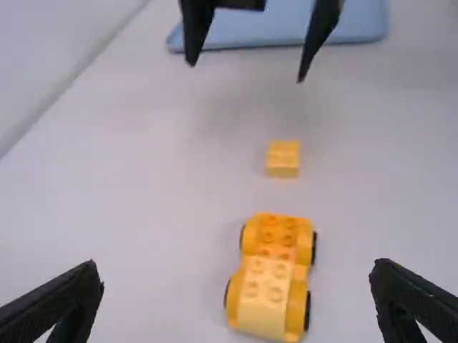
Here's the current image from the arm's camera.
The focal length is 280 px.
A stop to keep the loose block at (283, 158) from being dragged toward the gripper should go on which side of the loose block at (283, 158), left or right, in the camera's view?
left
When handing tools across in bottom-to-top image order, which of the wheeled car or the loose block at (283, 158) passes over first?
the wheeled car
